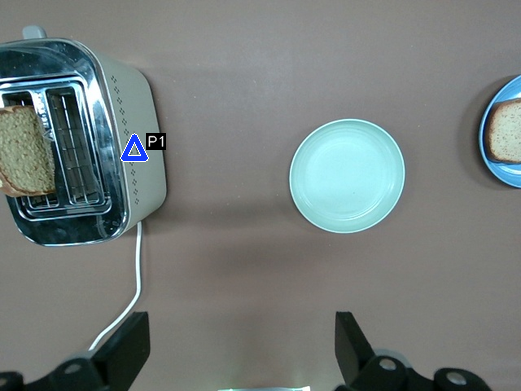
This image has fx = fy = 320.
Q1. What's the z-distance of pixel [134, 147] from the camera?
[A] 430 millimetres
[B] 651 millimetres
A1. [A]

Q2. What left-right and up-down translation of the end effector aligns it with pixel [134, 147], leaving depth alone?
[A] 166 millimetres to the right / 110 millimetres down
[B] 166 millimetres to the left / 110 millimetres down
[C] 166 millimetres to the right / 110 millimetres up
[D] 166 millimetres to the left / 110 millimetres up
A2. [D]

